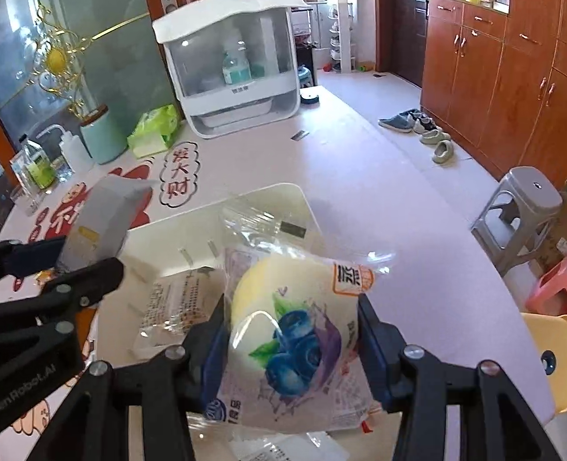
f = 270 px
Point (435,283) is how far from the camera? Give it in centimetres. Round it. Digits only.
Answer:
29
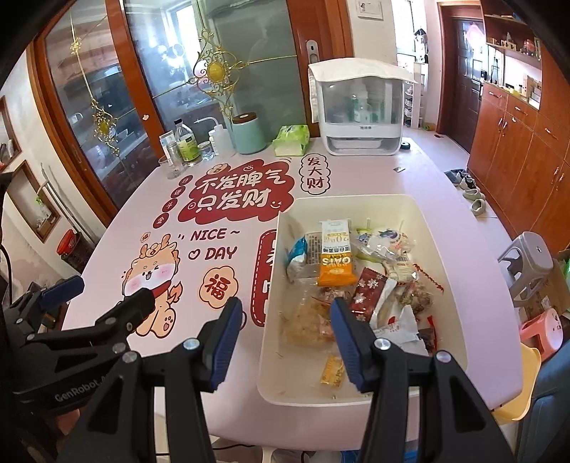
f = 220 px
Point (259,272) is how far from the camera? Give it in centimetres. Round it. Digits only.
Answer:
39
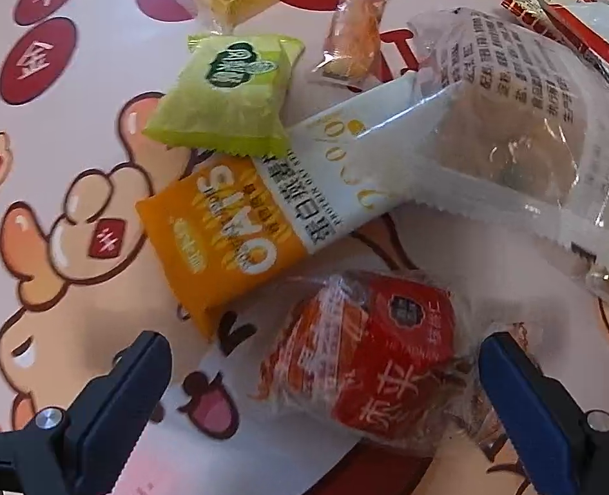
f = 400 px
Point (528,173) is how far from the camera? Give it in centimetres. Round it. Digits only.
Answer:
9
